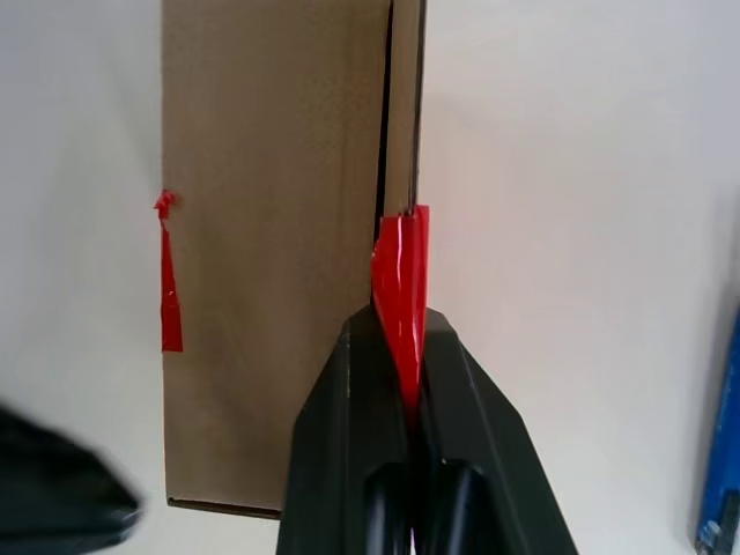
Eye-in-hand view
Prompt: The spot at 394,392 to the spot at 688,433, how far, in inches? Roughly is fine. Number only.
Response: 8

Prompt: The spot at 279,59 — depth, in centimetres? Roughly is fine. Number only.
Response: 11

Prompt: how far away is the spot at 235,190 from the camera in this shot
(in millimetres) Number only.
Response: 114

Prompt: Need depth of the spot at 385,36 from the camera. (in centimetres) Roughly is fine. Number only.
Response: 11

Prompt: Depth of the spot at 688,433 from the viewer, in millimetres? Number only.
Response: 204

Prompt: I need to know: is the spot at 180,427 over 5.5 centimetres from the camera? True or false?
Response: true

